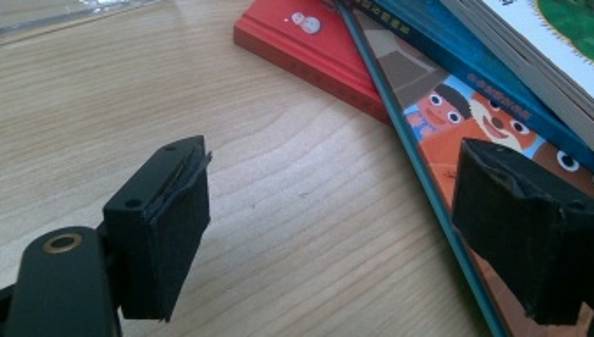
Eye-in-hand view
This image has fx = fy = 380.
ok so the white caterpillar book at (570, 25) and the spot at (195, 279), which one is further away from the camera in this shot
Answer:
the white caterpillar book at (570, 25)
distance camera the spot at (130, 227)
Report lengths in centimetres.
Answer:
6.6 centimetres
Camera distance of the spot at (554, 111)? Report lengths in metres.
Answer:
0.149 metres
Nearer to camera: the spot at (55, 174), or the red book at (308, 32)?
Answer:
the spot at (55, 174)
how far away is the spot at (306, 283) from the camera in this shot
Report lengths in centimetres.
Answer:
13.3 centimetres
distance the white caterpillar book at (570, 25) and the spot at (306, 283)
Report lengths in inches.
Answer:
5.7 inches
